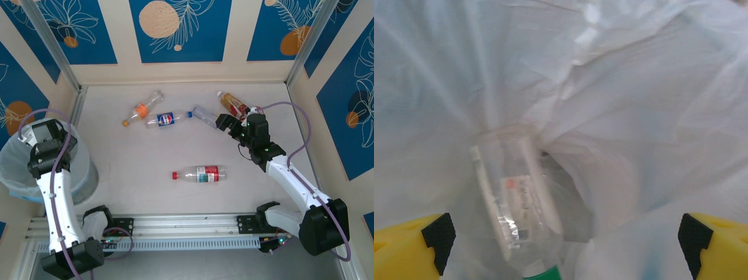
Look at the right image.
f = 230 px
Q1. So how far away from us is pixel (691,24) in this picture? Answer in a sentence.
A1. Pixel (691,24) is at a depth of 0.111 m.

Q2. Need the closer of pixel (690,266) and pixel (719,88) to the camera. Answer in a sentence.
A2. In this photo, of pixel (690,266) and pixel (719,88), the one closer to the camera is pixel (690,266).

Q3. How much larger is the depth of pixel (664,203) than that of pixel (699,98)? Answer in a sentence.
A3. Measured from the camera, pixel (664,203) sits behind pixel (699,98) by 0.026 m.

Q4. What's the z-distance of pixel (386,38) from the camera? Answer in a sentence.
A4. The camera is separated from pixel (386,38) by 0.128 m.

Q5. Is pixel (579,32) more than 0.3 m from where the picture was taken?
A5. no

